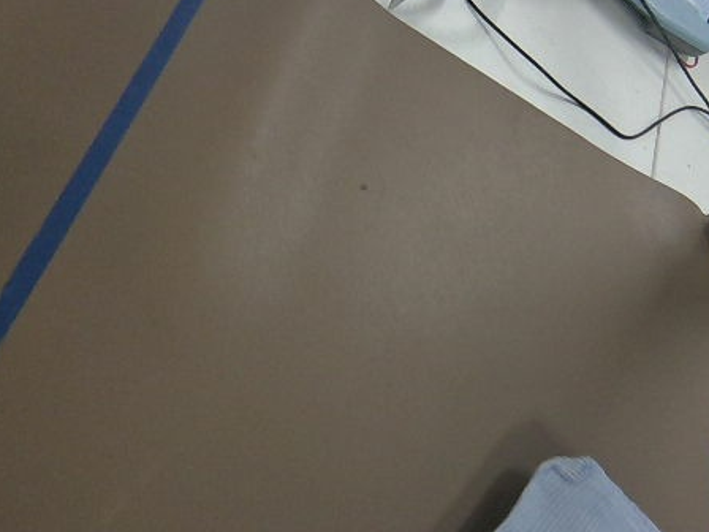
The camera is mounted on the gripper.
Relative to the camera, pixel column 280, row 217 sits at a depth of 14.0in.
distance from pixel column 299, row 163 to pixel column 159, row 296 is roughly 3.9in
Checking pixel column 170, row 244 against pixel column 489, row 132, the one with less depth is pixel column 170, row 244.
